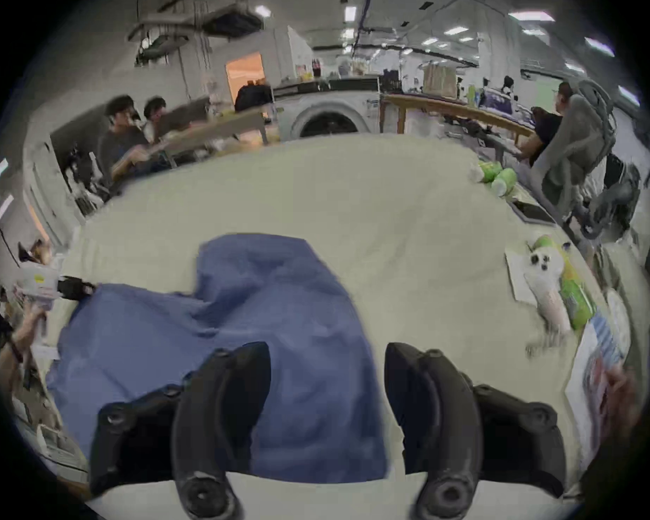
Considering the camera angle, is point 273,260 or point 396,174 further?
point 396,174

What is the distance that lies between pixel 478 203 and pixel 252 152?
2.569 ft

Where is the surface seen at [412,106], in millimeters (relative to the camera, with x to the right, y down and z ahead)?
(468, -819, 794)

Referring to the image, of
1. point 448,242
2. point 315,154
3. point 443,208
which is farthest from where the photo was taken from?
point 315,154

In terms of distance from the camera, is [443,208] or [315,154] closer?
[443,208]

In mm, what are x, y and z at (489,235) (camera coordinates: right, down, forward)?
(259, -37, 244)

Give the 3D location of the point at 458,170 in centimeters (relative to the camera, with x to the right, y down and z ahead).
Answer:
(35.7, -23.9, 42.1)

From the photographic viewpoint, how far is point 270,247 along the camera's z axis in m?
0.233

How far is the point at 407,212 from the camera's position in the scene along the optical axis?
29.6 centimetres

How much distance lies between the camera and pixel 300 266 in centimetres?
21.7

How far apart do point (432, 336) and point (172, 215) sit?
55.5 cm

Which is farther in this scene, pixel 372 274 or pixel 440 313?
pixel 372 274

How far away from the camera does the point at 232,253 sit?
0.229 m

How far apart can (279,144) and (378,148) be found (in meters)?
0.413

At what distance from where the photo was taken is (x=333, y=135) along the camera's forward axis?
73.6 cm

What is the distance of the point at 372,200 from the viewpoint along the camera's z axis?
329 millimetres

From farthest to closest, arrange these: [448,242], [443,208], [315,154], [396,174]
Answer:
[315,154] > [396,174] > [443,208] > [448,242]

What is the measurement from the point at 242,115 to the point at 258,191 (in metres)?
0.723

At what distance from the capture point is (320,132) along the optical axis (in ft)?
3.278

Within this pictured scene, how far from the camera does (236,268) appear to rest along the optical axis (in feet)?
0.710

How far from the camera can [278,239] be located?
0.798 feet

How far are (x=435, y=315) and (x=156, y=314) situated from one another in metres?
0.328

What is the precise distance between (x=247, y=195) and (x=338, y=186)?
0.195 m
